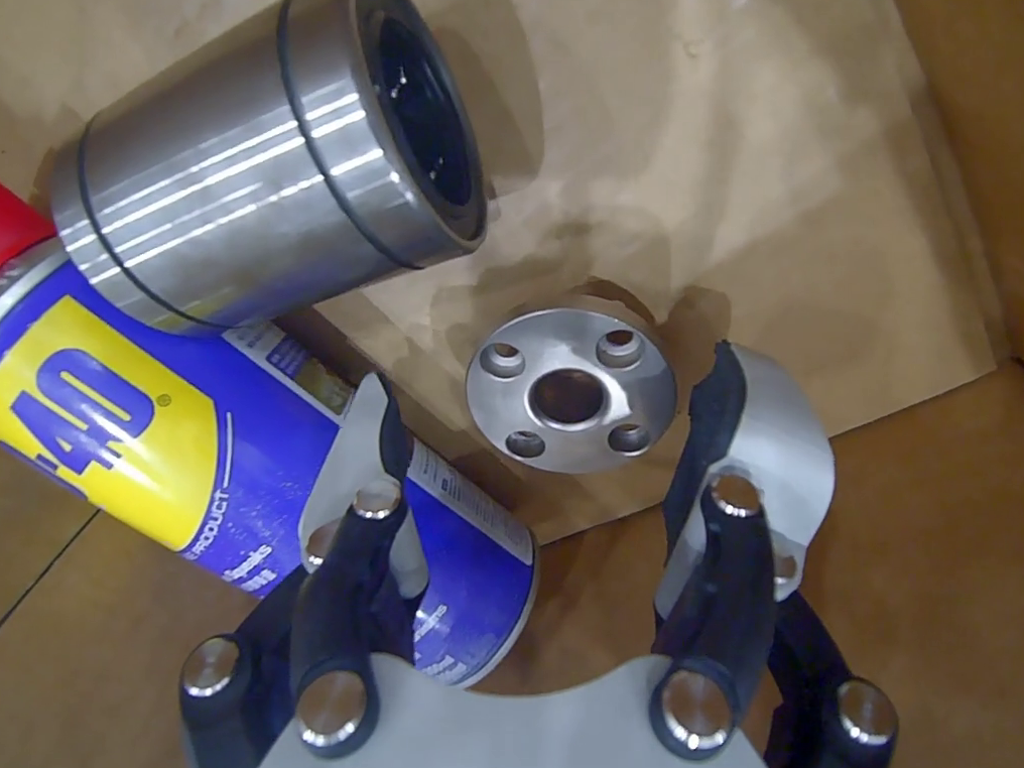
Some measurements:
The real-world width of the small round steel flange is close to 55 mm.
